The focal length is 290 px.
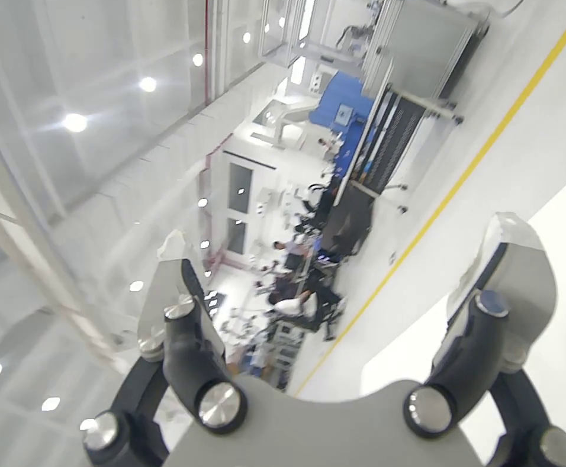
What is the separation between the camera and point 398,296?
8.502ft

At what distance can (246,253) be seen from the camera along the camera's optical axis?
6569 mm

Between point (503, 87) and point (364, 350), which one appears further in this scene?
point (364, 350)

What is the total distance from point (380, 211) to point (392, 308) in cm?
200.1

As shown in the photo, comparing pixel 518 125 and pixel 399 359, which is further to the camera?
pixel 518 125

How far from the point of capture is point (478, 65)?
2.329 metres

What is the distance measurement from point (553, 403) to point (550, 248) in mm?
181

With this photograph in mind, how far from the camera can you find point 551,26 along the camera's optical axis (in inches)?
54.63

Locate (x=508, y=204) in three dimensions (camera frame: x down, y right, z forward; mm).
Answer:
(-154, 1261, 1426)

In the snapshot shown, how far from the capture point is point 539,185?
4.057ft

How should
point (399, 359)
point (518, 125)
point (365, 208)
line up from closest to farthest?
point (399, 359) → point (518, 125) → point (365, 208)

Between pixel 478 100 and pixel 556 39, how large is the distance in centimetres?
83.6

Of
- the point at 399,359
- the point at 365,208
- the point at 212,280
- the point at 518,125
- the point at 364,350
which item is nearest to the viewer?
the point at 399,359

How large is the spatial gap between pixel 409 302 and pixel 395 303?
11.34 inches

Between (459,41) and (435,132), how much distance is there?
0.918 metres

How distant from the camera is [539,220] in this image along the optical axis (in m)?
0.349

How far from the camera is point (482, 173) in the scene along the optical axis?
5.930ft

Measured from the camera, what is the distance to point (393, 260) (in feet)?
9.970

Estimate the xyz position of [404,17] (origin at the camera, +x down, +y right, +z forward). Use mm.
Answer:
(-2026, 1135, 2405)

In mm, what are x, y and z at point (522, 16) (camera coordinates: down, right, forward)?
(-1631, 1789, 1762)

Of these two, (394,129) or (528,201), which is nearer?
(528,201)

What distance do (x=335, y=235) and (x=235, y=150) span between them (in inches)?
121.51

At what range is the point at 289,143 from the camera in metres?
5.838
